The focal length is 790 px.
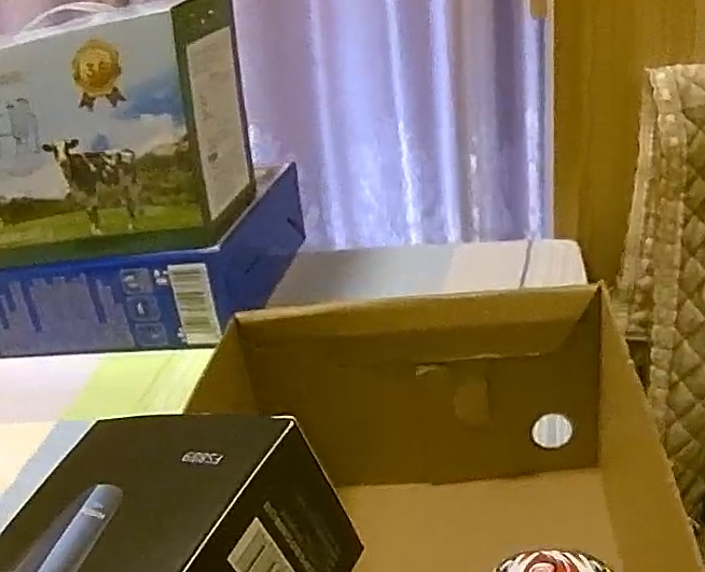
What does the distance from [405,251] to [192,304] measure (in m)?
0.241

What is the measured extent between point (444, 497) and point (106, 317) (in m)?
0.374

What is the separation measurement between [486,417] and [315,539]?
29.8 centimetres

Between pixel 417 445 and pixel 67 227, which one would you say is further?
pixel 67 227

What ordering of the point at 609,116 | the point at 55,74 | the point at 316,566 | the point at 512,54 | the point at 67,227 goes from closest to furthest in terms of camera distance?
the point at 316,566
the point at 55,74
the point at 67,227
the point at 609,116
the point at 512,54

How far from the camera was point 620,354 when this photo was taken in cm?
37.7

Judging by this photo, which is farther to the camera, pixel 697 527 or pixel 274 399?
pixel 697 527

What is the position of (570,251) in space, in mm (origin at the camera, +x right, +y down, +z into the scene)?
(210, -36, 770)

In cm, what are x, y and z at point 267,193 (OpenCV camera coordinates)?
(-8.2, -8.9, 76.5)

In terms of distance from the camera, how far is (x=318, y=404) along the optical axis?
1.558 ft

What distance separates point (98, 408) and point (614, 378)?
1.398ft

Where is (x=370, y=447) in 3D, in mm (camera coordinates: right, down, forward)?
(10, 97, 485)

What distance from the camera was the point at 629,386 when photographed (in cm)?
36.2

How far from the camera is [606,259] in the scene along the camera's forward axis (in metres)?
0.789

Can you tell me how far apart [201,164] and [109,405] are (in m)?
0.205

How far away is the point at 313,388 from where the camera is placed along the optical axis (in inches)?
18.50

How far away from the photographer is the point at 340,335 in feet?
1.484

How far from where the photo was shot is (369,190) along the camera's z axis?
5.555 feet

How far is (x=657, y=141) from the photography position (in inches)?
26.93

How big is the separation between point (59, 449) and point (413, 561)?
1.030 ft

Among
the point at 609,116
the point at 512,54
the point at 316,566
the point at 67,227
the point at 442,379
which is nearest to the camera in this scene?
the point at 316,566

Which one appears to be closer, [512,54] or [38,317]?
[38,317]

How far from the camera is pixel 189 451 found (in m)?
0.184
